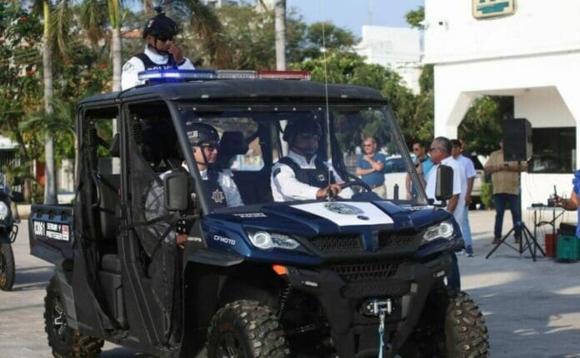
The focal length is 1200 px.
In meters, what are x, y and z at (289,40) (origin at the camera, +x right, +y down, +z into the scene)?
(-0.02, -6.89, 59.91)

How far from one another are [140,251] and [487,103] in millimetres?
35211

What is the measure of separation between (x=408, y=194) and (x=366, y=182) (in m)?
0.32

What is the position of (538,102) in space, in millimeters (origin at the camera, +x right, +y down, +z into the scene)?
(6808, -2098, 32938)

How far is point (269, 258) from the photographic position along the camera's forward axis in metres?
6.78

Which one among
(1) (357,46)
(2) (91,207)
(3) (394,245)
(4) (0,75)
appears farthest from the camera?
(1) (357,46)

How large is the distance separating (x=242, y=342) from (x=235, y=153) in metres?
1.47

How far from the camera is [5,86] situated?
47594mm

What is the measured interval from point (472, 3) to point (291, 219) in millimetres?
24719

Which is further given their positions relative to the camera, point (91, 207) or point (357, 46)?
point (357, 46)

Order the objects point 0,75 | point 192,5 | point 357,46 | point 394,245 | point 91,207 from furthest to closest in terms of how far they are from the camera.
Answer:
point 357,46
point 0,75
point 192,5
point 91,207
point 394,245

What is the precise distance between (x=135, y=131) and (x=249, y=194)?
107 centimetres

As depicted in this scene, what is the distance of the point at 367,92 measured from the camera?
26.6ft

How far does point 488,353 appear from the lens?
7457mm

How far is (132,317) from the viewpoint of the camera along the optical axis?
325 inches

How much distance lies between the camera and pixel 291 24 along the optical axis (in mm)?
59781

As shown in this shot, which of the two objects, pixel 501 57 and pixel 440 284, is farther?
pixel 501 57

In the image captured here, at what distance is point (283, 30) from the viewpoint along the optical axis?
77.9 feet

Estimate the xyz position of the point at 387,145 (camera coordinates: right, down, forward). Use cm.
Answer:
(66, -23, 813)

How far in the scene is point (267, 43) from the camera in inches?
2138

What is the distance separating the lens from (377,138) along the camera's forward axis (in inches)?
320

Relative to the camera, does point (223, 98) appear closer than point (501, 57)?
Yes

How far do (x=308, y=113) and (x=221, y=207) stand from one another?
97cm
